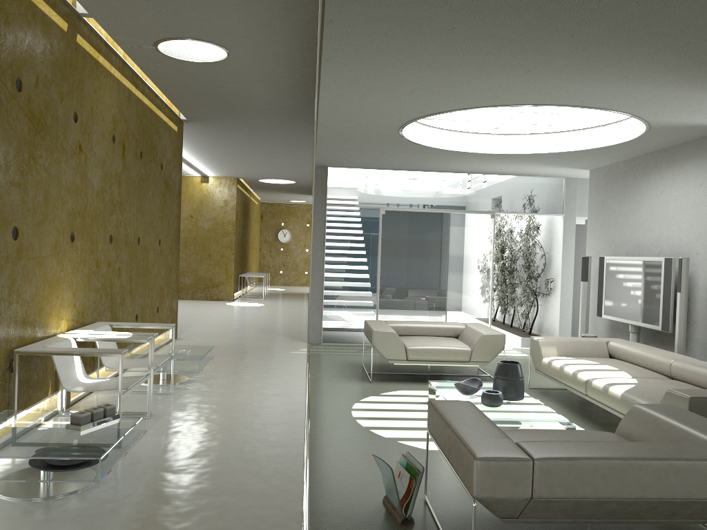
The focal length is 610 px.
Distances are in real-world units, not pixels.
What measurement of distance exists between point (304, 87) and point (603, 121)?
341 cm

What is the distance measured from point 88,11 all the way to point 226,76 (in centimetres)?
193

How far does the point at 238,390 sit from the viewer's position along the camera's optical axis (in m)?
6.06

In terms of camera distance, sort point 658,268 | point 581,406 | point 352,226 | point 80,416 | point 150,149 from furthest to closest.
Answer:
1. point 352,226
2. point 150,149
3. point 658,268
4. point 581,406
5. point 80,416

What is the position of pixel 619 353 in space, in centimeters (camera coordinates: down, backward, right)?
(89, -612, 266)

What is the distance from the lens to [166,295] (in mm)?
8589

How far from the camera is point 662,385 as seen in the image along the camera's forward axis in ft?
16.0

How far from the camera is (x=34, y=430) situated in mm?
3567

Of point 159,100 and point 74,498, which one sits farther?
point 159,100

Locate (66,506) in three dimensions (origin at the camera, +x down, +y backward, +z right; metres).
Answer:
(1.28, -3.25, -1.52)

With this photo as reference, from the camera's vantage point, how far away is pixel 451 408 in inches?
130

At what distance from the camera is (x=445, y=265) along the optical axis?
30.9 feet

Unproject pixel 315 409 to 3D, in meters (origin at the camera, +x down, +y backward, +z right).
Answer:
(1.28, -5.43, -0.34)

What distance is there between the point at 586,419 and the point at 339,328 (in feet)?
15.0

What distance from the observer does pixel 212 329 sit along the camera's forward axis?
10.5 m

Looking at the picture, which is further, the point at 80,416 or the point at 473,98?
the point at 473,98

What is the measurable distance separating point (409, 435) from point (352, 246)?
489 centimetres

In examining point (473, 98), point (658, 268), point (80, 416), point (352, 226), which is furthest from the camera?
point (352, 226)

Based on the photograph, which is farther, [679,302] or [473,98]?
[679,302]

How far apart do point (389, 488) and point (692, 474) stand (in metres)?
1.49

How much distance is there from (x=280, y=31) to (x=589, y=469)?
4.31 m

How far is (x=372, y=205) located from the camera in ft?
30.7

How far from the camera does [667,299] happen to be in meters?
6.33
